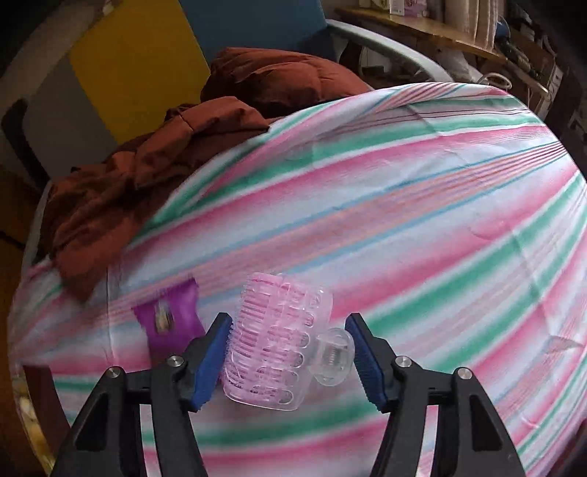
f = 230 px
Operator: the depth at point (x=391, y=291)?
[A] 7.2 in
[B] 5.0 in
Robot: [B]
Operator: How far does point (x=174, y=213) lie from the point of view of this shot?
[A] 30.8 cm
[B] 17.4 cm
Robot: [B]
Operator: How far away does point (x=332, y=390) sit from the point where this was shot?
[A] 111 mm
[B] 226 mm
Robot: [A]
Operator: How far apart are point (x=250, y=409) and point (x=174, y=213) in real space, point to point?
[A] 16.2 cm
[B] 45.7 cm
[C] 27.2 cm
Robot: [A]
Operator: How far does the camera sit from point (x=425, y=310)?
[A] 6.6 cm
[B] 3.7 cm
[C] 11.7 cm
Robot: [C]
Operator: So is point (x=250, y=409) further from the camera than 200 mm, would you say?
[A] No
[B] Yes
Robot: [A]
